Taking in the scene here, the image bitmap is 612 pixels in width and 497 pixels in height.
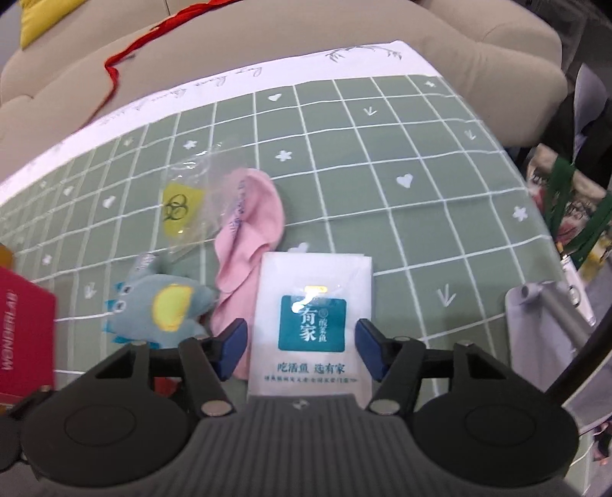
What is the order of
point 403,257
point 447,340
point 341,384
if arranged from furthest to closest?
point 403,257 → point 447,340 → point 341,384

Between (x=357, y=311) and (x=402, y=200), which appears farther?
(x=402, y=200)

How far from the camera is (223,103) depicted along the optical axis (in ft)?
0.94

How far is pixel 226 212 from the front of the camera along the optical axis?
0.707 feet

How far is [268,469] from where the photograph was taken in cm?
4.3

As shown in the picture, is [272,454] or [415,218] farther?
[415,218]

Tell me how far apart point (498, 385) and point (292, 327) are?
3.81 inches

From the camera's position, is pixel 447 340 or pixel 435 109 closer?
pixel 447 340

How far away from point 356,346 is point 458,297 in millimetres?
88

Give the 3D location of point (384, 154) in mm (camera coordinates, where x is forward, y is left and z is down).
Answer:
(225, -70, -88)

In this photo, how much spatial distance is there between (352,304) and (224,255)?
0.282 ft

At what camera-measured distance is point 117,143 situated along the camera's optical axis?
28.7 centimetres

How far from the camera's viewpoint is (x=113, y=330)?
0.15 m

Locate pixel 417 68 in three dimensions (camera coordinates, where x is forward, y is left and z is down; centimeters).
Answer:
(28.9, -14.9, -24.4)

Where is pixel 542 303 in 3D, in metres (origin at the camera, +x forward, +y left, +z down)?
(0.137, -0.158, 0.030)

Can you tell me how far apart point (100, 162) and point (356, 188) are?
0.30 m

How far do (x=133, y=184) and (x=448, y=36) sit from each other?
57.9cm

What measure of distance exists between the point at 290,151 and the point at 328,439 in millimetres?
227

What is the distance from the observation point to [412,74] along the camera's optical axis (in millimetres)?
282

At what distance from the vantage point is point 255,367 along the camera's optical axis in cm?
13.1

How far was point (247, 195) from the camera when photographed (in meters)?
0.19

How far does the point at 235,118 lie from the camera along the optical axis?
26.9cm

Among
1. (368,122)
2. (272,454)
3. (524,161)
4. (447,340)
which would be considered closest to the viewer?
(272,454)
